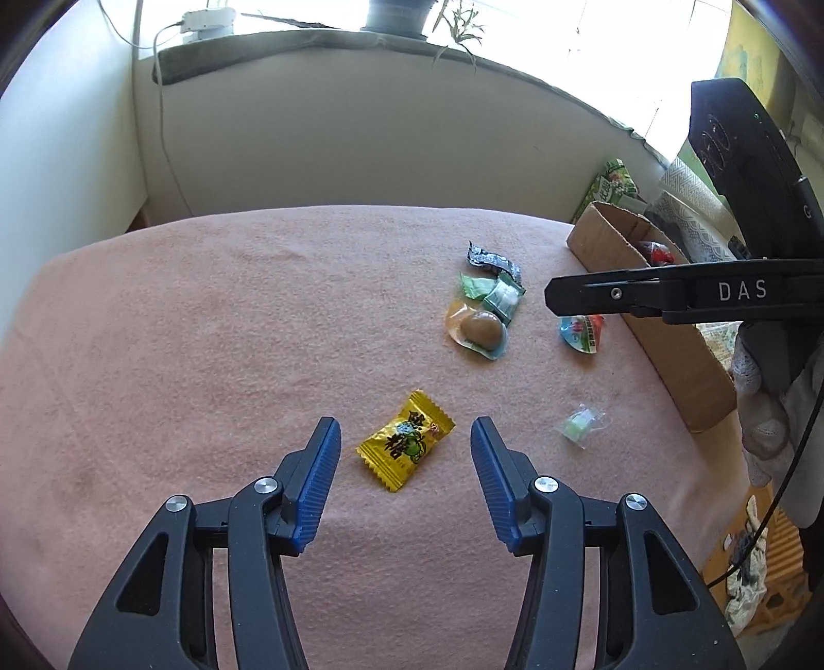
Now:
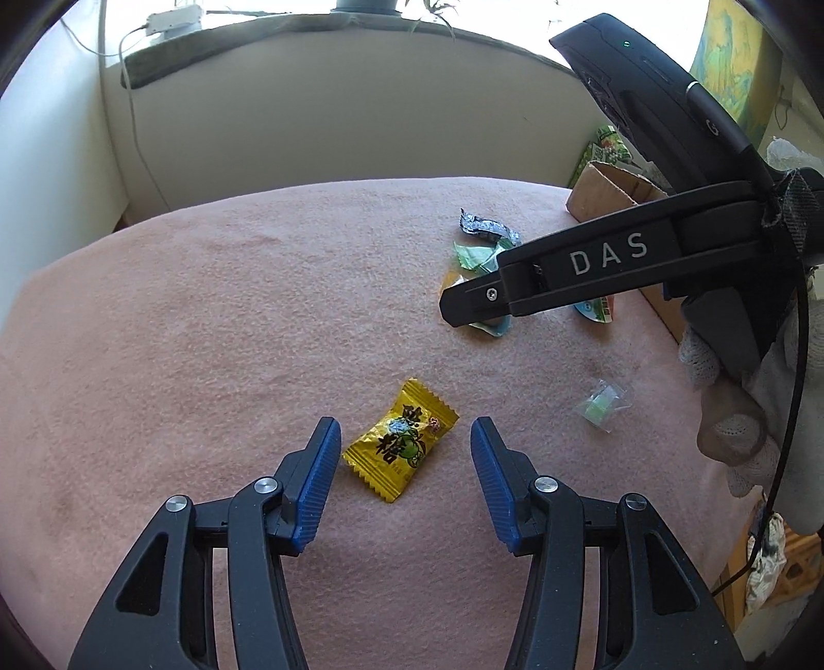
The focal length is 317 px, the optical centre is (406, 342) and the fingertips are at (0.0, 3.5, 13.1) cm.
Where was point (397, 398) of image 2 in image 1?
[404, 406]
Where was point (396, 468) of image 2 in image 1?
[400, 463]
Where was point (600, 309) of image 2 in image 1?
[587, 341]
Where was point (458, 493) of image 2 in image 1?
[450, 489]
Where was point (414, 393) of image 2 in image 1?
[419, 402]
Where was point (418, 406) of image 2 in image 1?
[422, 413]
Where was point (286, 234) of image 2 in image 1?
[311, 252]
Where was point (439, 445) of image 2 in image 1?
[437, 447]
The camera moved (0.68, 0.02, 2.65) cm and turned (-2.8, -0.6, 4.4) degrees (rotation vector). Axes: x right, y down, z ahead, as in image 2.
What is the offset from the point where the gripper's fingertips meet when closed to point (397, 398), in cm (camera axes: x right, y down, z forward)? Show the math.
Match in image 1: (404, 406)
Lens distortion: too large to triangulate
Depth ~ 13.4 cm
Right of the camera = (x - centre x) * depth / focal length = (397 - 406) * 13.4 / 317 = -0.4 cm
Down from the camera = (y - centre y) * depth / focal length = (398 - 342) * 13.4 / 317 = 2.4 cm
Offset = (right, down, depth) - fingertips = (-0.4, 2.4, 13.4) - (0.0, 3.5, 13.1) = (-0.4, -1.1, 0.3) cm
Between the fingers? maybe
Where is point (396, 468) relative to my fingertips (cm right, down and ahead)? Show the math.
Match in image 1: (400, 463)
Lens distortion: small
Without the rotation = (400, 463) rotated by (2.8, 0.6, -4.4) degrees = (412, 446)
Shift in y = 446 - 468 = -22 px
Pixels from centre = 446 - 342 = 104 px
Depth = (focal length * move down - pixels from centre * move ahead) / shift = (317 * 0.02 - 104 * 2.65) / (-22) = (6.34 - 275.6) / (-22) = -269.26 / (-22) = 12.2 cm
Right of the camera ~ -0.4 cm
Down from the camera ~ 5.2 cm
Offset = (right, down, depth) - fingertips = (-0.4, 5.2, 12.2) - (0.0, 3.5, 13.1) = (-0.4, 1.7, -0.9) cm
Between the fingers? maybe
